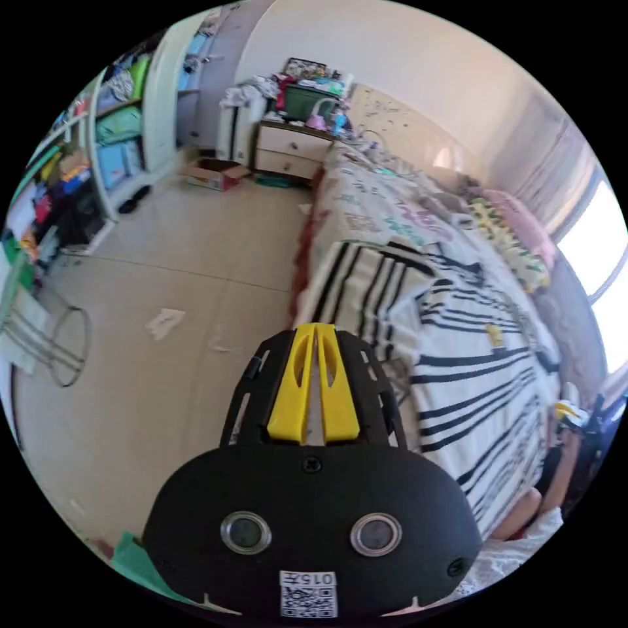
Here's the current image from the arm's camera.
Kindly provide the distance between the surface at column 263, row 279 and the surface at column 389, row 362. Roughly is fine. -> 687 millimeters
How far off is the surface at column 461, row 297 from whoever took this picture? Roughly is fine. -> 311 millimeters
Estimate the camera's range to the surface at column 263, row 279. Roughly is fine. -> 763 millimeters
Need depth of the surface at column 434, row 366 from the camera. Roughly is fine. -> 200 millimeters
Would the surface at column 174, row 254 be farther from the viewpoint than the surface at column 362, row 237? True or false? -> true
